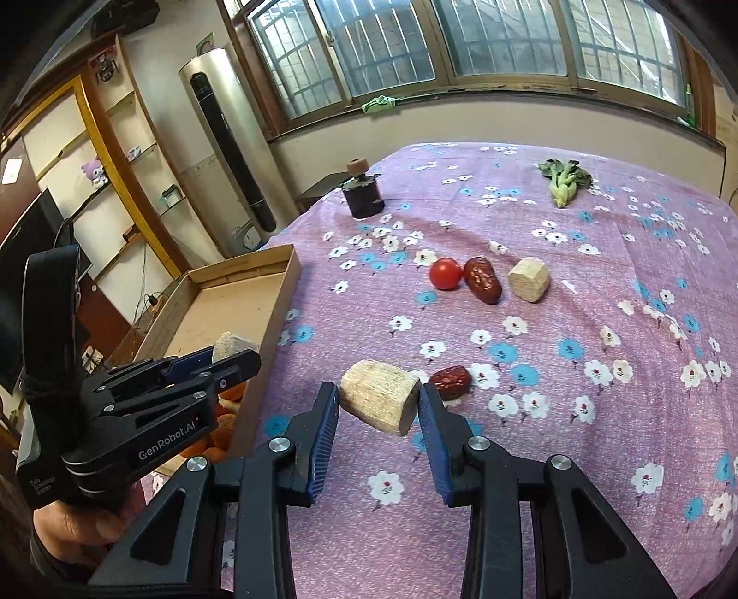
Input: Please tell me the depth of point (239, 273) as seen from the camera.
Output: 38.7 centimeters
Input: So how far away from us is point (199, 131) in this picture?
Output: 137.8 centimeters
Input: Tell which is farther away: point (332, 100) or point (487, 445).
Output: Point (332, 100)
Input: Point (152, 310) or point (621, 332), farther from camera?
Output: Point (152, 310)
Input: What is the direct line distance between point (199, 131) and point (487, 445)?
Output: 226.9 centimeters
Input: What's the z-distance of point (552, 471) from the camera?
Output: 6.1 centimeters
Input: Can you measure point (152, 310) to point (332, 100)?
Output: 189.0 centimeters
